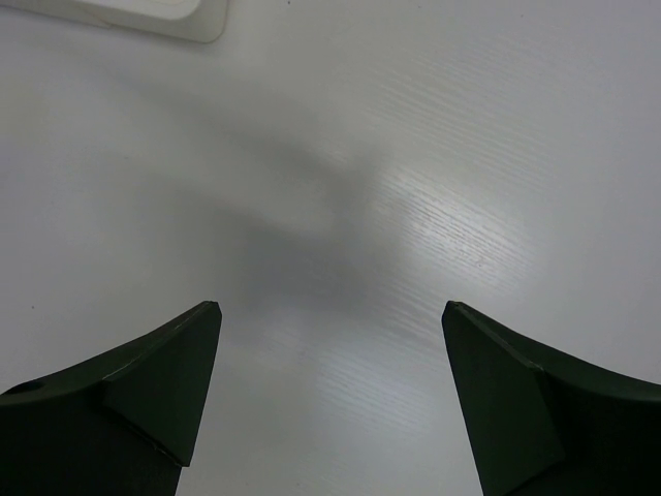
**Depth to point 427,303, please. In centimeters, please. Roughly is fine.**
26 centimeters

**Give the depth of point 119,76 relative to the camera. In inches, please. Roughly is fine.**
10 inches

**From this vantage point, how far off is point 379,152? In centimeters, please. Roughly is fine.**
25 centimeters

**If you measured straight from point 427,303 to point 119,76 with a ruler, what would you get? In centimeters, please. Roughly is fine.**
23 centimeters

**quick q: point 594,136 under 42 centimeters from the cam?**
yes

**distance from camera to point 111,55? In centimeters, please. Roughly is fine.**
24 centimeters

